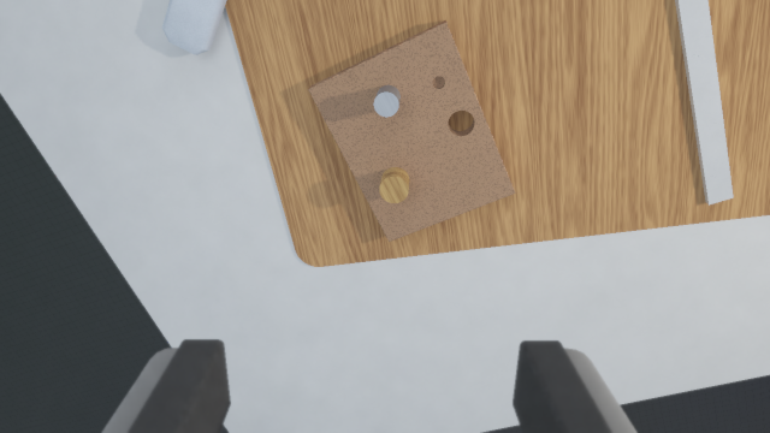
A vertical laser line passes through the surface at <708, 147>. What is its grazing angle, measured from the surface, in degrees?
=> 89°
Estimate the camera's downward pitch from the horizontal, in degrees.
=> 64°
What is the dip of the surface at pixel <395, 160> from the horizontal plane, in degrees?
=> 1°
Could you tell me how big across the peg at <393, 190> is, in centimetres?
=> 2 centimeters
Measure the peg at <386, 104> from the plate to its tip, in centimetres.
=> 2 centimeters
